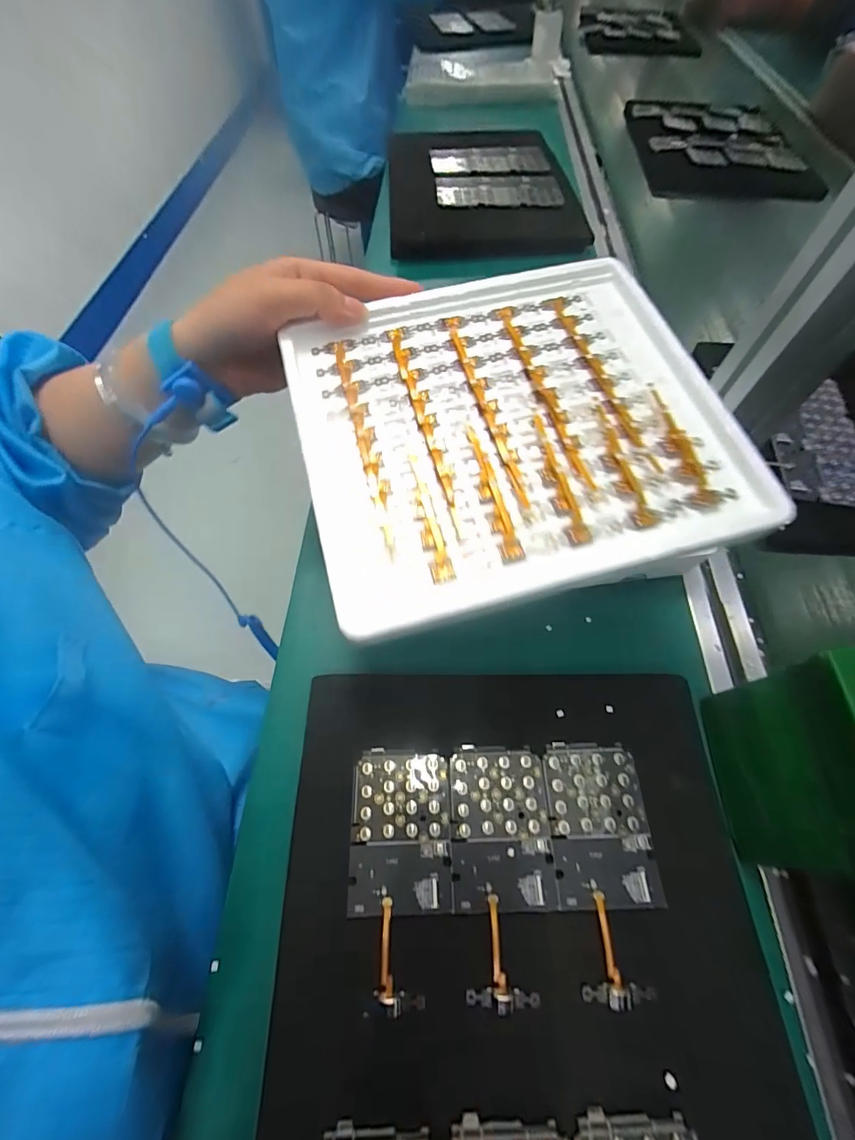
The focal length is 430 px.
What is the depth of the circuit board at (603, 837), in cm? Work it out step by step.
Edge pixels: (592, 744), (613, 911)
True size ≈ 9.4 cm
Size in pixels = √((613 − 592)² + (911 − 744)²) = 168 px
Depth = focal length × true size / size in pixels = 430 × 9.4 / 168 = 24.1 cm
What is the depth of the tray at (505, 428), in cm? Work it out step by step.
Edge pixels: (332, 607), (784, 489)
True size ≈ 25.2 cm
Size in pixels = √((784 − 332)² + (607 − 489)²) = 467 px
Depth = focal length × true size / size in pixels = 430 × 25.2 / 467 = 23.2 cm
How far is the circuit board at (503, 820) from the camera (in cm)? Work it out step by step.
Edge pixels: (498, 749), (505, 913)
True size ≈ 9.3 cm
Size in pixels = √((505 − 498)² + (913 − 749)²) = 164 px
Depth = focal length × true size / size in pixels = 430 × 9.3 / 164 = 24.4 cm
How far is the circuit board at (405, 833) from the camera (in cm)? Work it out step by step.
Edge pixels: (399, 751), (399, 916)
True size ≈ 9.3 cm
Size in pixels = 916 − 751 = 165 px
Depth = focal length × true size / size in pixels = 430 × 9.3 / 165 = 24.2 cm
